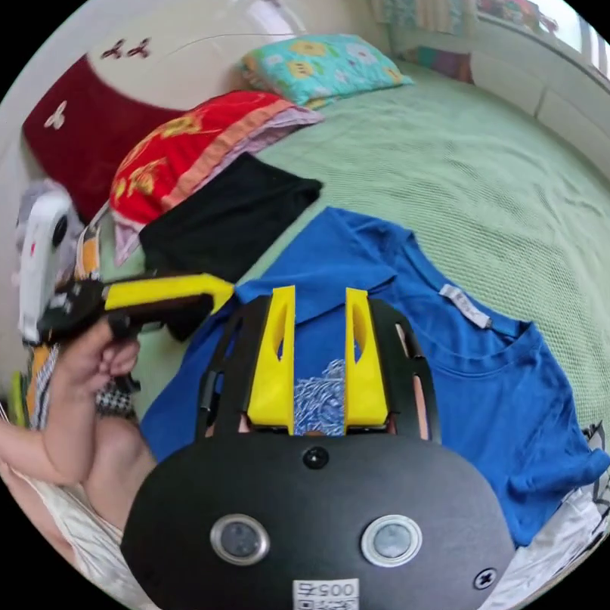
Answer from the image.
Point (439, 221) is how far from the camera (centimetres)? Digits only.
24.2

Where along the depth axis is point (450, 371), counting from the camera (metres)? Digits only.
0.180

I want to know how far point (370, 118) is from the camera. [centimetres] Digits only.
39.4

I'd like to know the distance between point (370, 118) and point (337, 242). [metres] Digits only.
0.438

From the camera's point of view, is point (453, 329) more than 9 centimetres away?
yep

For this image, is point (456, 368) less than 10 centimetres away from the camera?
nope

